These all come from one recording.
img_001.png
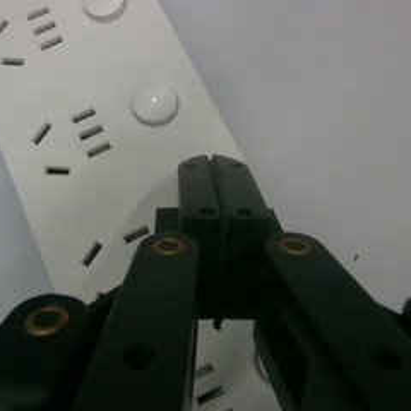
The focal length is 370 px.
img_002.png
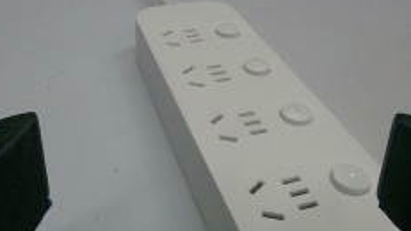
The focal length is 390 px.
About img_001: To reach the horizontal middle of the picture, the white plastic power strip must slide right.
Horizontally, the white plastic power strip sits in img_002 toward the right.
